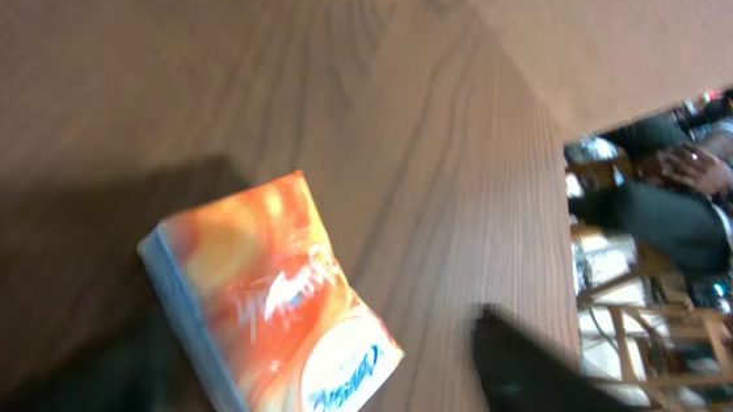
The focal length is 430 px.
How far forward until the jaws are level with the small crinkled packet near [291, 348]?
0.011 m
